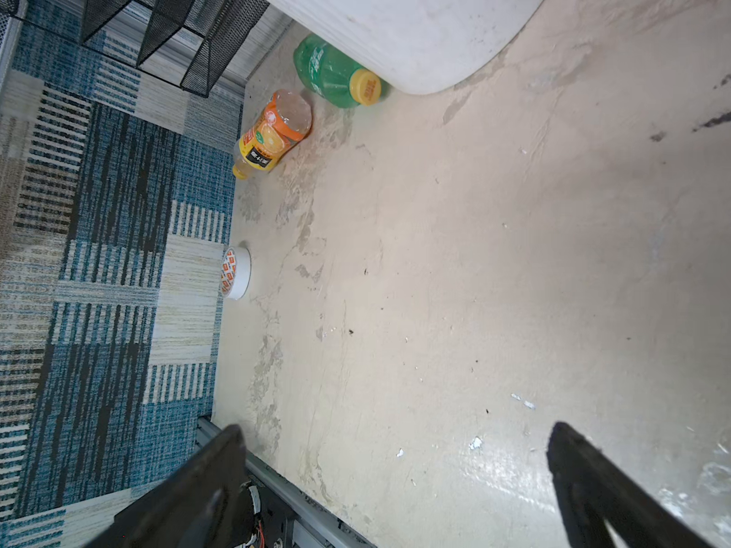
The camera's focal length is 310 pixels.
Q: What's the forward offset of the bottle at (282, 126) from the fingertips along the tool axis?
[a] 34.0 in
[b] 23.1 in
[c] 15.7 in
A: c
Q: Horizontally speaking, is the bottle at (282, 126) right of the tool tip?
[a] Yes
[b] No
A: b
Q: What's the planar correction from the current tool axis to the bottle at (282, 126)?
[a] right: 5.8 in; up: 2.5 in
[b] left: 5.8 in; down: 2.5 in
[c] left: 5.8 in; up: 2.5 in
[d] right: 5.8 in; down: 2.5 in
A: c
